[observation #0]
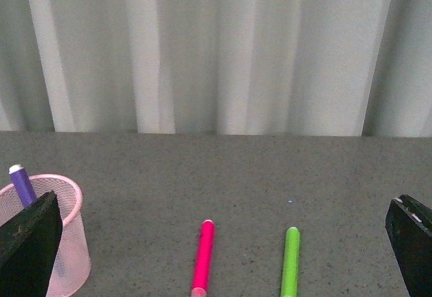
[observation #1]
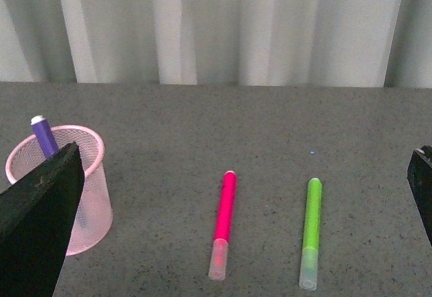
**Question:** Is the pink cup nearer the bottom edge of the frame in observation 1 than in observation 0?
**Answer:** no

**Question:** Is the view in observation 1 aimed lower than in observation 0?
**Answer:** yes

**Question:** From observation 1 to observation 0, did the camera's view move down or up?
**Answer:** up

